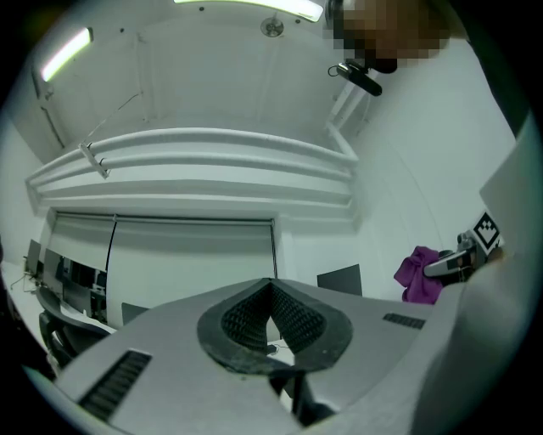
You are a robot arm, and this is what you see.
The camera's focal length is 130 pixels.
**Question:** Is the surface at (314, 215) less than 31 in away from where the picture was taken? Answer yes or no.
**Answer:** no

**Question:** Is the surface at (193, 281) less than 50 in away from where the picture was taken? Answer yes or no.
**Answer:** yes

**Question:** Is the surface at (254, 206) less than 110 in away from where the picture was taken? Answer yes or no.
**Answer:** yes

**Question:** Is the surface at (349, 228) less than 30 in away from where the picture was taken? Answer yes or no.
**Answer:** no

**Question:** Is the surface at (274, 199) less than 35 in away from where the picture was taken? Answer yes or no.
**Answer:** no

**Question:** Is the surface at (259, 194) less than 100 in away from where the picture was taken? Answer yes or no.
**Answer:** yes

